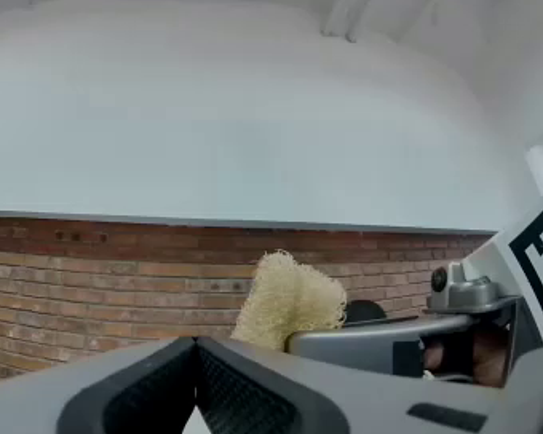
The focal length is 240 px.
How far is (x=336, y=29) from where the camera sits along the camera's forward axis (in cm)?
152.4

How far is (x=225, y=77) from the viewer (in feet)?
3.538

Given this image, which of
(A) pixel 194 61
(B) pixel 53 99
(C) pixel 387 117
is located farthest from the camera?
(C) pixel 387 117

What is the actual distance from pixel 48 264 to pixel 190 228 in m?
0.602

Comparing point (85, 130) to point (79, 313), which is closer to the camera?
point (79, 313)

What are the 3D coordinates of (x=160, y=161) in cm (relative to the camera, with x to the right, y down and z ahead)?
(-40.2, -21.1, 81.7)

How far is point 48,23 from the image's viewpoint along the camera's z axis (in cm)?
84.9

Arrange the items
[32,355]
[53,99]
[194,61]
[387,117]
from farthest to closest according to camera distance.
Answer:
[387,117], [194,61], [53,99], [32,355]

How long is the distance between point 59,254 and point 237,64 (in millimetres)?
1240

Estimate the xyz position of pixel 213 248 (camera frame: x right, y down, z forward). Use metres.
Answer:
(-0.225, 0.124, 0.930)

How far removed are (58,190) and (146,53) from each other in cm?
84.9

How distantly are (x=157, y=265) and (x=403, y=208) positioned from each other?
1147mm

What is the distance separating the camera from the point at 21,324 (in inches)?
21.26

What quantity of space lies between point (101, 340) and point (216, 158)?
0.822 metres

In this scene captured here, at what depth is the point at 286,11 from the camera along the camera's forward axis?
1.518m

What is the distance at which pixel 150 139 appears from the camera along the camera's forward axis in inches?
32.81

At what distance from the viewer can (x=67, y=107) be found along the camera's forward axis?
2.432ft

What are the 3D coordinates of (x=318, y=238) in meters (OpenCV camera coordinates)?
(0.211, 0.095, 1.117)

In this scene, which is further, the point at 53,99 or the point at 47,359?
the point at 53,99

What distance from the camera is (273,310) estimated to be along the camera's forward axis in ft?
0.491

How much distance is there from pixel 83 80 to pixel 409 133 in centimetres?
180.4

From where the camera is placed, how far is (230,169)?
2.989ft
